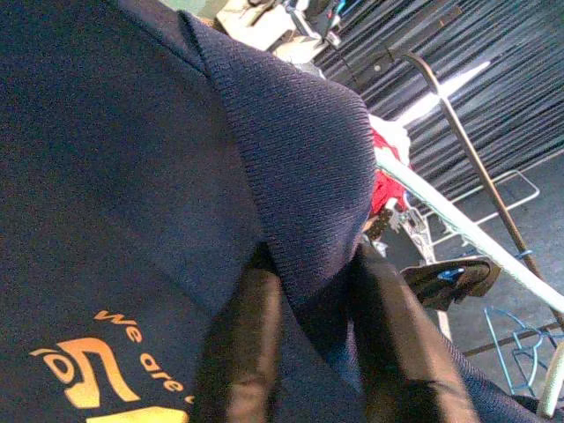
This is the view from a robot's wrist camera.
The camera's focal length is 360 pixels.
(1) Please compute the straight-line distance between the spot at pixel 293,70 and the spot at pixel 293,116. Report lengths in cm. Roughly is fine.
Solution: Approximately 1 cm.
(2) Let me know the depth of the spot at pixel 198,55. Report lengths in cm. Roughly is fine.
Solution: Looks like 9 cm.
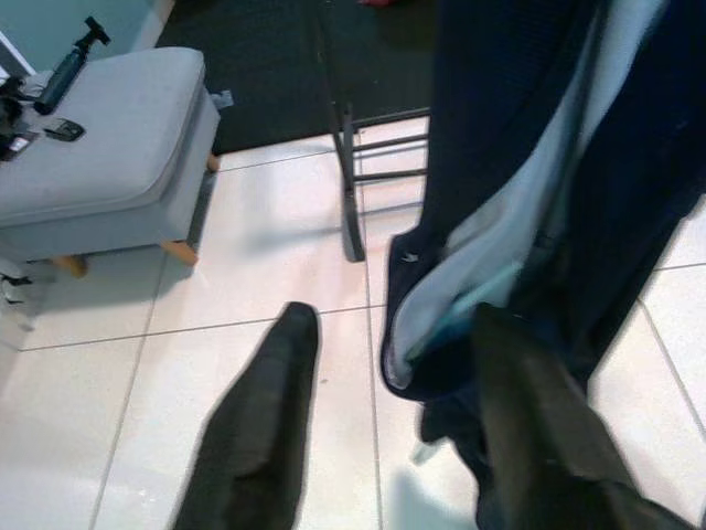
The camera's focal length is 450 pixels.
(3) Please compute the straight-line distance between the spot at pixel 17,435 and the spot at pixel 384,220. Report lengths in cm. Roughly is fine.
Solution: Approximately 89 cm.
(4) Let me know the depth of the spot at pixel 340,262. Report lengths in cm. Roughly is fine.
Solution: Looks like 101 cm.
